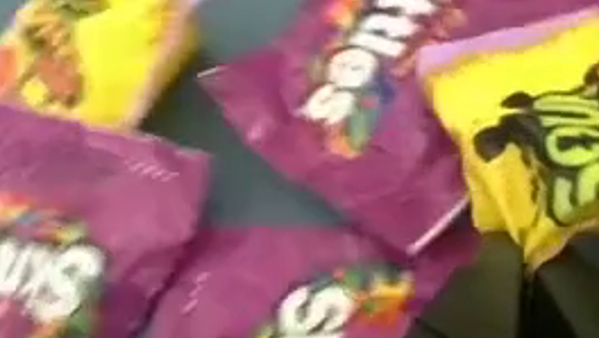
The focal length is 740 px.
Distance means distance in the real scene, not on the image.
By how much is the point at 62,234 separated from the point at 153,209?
20 mm

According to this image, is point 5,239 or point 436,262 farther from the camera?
point 5,239

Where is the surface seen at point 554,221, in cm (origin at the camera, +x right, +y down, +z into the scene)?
(3.4, 0.7, 9.4)

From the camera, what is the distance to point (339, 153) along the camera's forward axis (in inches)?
5.74

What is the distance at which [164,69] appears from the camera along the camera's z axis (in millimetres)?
171

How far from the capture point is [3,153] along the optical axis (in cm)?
18.1

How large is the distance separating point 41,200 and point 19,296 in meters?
0.020

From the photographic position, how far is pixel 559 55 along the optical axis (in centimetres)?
10.7

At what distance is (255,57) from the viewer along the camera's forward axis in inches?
6.77

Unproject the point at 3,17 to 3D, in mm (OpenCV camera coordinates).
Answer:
(-86, -46, 241)

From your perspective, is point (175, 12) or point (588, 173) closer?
point (588, 173)

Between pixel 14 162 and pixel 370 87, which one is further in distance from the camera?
pixel 14 162

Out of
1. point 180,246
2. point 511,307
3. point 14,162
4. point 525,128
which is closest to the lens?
point 511,307

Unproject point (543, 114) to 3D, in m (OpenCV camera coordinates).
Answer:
(0.035, -0.008, 0.102)

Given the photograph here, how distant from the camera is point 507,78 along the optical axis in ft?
0.361

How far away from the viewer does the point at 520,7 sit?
14.7 cm

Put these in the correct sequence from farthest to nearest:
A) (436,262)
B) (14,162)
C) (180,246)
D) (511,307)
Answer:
(14,162) → (180,246) → (436,262) → (511,307)

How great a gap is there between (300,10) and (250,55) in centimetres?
1.6

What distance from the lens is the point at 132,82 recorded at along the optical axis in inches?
6.76

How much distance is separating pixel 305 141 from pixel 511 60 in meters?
0.052

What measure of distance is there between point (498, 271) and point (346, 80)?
7.4 centimetres

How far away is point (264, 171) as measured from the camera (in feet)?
0.532

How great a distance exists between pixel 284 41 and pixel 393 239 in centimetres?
6.1
